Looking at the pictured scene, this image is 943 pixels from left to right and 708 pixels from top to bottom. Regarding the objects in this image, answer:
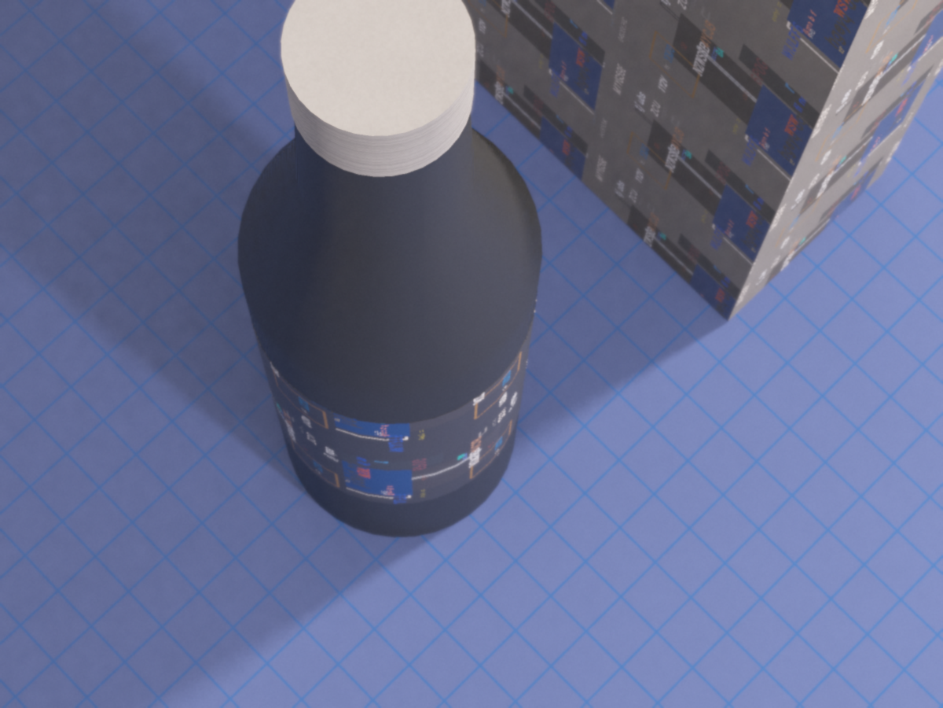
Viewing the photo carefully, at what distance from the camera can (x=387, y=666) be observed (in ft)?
1.74

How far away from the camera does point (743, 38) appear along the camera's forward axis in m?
0.42

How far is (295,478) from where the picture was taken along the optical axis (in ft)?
1.78

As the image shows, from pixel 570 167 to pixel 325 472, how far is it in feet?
0.41

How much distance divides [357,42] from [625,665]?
0.25 meters

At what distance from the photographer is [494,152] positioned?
405 millimetres

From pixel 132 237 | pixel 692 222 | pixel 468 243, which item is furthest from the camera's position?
pixel 132 237

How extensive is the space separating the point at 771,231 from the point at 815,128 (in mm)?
64

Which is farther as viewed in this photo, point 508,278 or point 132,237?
point 132,237

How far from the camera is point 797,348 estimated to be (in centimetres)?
55.5

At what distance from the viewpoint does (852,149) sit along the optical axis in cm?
49.2

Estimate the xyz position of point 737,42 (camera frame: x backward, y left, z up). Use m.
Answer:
(-0.429, -0.054, 0.063)

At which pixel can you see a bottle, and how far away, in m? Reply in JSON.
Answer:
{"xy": [390, 268], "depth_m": 0.375}

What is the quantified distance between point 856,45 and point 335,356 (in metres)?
0.11

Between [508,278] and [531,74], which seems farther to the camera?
[531,74]

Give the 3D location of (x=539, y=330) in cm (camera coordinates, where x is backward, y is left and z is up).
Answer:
(-55.5, -1.8, 0.6)

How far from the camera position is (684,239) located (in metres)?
0.54

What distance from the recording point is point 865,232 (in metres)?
0.56
